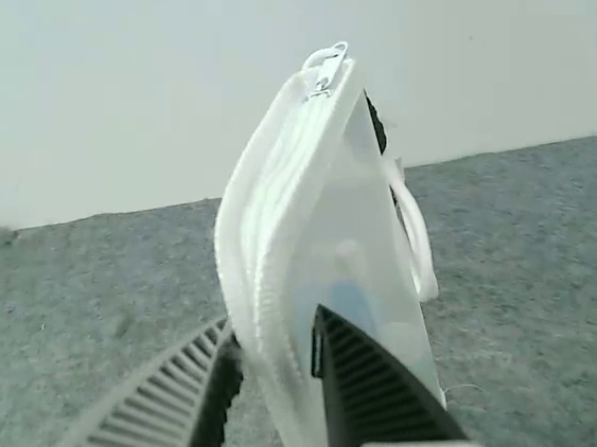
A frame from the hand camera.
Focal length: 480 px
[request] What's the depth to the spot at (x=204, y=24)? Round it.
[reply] 15 in.
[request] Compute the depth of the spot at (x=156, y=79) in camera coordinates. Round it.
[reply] 16 in.
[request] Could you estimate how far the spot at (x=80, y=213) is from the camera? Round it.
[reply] 18 in.
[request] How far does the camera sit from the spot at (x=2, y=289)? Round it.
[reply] 14 in.
